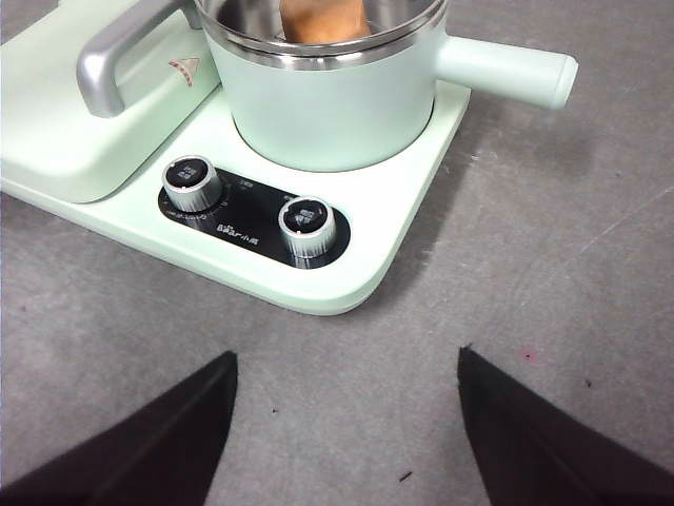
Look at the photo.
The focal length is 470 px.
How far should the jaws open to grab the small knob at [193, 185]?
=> Something like 3.2cm.
